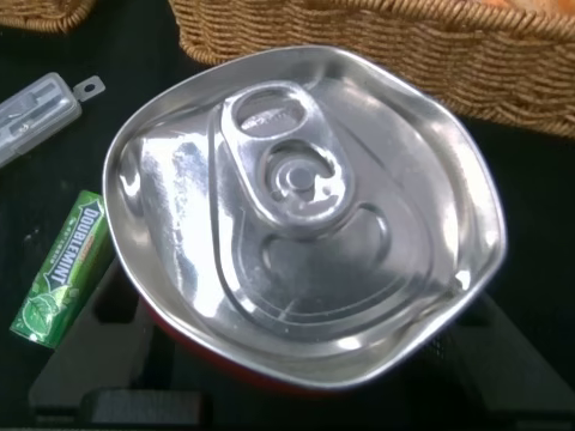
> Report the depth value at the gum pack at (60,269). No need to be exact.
about 7 inches
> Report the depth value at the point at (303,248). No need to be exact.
about 3 inches
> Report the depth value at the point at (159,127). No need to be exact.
about 4 inches
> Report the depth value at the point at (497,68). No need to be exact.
about 8 inches
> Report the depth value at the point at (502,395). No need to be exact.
about 3 inches
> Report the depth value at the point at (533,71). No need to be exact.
about 7 inches
